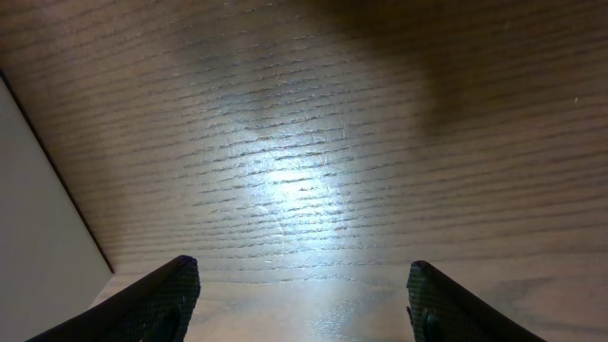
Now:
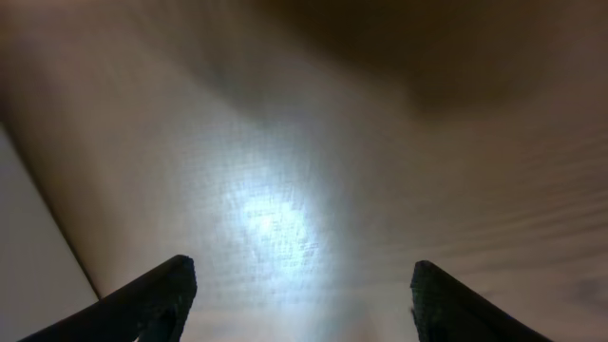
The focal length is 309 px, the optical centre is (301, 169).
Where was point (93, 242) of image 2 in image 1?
[105, 208]
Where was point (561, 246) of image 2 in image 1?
out of view
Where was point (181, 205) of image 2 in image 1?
[198, 170]
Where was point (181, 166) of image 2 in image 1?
[197, 125]
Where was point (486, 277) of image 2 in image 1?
[549, 262]
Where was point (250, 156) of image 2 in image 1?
[277, 113]
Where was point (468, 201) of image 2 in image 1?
[541, 174]
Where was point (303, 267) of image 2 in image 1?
[334, 242]
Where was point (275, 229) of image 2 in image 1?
[304, 199]
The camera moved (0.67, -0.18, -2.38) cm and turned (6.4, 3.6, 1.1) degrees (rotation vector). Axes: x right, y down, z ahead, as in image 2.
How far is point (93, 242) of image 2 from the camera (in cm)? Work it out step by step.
Same point in image 1: (105, 208)
Lens distortion: small
With the camera's turn undone = (105, 208) rotated by (-6.4, -3.6, -1.1) degrees = (73, 251)
Shift in x = 73 − 93 = -20 px
Pixels from centre = 73 − 301 = -228 px
Depth = (focal length × move right − pixels from centre × move ahead) / shift = (309 × 0.67 − (-228) × (-2.38)) / (-20) = (207.03 − 542.64) / (-20) = -335.61 / (-20) = 16.8 cm
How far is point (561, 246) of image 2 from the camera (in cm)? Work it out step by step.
Same point in image 1: out of view, so can't triangulate
Depth ≈ 16.5 cm
